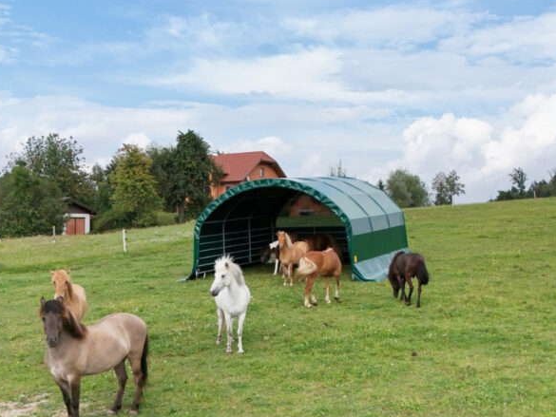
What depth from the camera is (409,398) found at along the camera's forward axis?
292 inches

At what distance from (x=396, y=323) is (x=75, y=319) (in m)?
7.29

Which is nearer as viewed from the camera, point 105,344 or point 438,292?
point 105,344

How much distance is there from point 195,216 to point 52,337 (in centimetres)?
6414

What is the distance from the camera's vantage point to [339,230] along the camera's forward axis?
24107mm

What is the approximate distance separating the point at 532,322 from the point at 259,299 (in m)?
6.98

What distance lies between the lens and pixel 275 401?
24.8 ft

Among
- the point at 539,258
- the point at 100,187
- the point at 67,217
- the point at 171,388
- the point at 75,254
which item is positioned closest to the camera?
the point at 171,388

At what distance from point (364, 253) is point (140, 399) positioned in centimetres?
1238

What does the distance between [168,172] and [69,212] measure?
12736 millimetres

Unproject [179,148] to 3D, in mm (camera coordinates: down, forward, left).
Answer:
(-7398, 67234, 12217)

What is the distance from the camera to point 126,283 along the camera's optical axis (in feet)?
62.6

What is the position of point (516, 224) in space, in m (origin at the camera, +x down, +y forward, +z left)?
(1.00, 32.87, -14.66)

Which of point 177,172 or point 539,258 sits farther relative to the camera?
point 177,172

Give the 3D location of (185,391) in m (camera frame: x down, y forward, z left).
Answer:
(2.75, 8.11, 1.38)

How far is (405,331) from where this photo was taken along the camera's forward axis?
430 inches

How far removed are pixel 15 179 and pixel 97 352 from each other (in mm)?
54641

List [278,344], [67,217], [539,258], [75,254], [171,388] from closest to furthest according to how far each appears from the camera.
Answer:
[171,388]
[278,344]
[539,258]
[75,254]
[67,217]

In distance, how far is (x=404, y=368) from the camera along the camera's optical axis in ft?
28.7

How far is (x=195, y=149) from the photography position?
67.3 meters

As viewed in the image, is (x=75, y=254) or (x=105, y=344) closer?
(x=105, y=344)

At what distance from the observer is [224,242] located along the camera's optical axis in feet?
70.2

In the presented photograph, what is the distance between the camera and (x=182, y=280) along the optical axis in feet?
62.9
